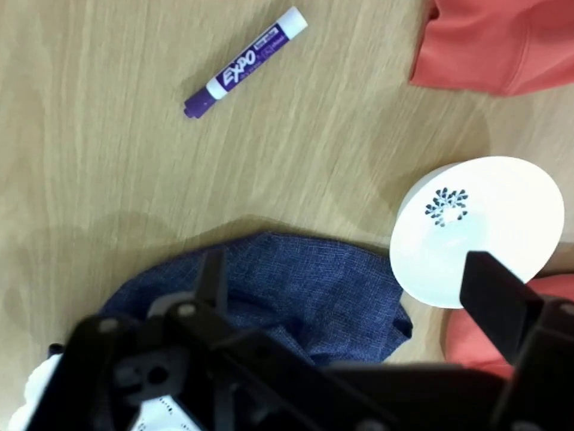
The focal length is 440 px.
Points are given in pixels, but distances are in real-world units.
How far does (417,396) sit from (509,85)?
0.36 m

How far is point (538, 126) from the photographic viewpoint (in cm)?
41.7

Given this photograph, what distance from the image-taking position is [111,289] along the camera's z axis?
45.3 centimetres

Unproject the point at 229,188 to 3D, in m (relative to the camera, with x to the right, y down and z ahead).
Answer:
(-0.055, -0.025, 0.415)

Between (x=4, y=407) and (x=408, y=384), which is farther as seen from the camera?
(x=4, y=407)

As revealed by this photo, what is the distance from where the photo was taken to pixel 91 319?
0.10 metres

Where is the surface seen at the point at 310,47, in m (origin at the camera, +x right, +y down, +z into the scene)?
(0.019, -0.138, 0.363)

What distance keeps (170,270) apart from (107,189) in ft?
0.32

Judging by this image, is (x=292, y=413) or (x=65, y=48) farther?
(x=65, y=48)

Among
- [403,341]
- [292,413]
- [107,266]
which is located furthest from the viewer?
[403,341]

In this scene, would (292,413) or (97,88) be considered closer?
(292,413)

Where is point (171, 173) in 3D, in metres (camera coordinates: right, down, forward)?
(-0.107, -0.039, 0.402)

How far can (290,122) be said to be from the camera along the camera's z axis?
1.281ft

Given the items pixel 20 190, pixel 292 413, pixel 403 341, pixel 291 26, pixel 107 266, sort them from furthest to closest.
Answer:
pixel 403 341 > pixel 107 266 > pixel 20 190 > pixel 291 26 > pixel 292 413

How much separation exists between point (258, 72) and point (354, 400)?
1.087ft

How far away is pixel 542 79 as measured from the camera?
1.265 feet

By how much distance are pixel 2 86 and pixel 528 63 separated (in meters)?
0.43

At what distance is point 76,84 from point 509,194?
0.40m

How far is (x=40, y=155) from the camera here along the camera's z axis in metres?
0.38

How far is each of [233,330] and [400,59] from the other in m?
0.33

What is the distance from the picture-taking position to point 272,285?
44.3 centimetres

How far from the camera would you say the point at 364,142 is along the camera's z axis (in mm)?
406

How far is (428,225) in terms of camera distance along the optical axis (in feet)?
1.49
